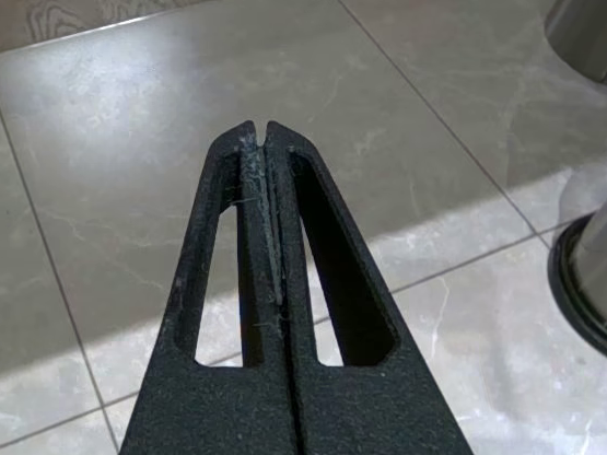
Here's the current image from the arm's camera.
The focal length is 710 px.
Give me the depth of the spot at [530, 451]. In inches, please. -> about 32.6 inches
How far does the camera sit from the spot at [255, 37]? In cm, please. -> about 116.7 centimetres
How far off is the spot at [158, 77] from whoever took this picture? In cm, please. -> about 107.9 centimetres
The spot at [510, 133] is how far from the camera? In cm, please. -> about 111.3 centimetres
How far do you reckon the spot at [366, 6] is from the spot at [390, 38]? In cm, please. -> about 9.2 centimetres
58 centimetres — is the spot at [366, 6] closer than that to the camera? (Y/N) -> N
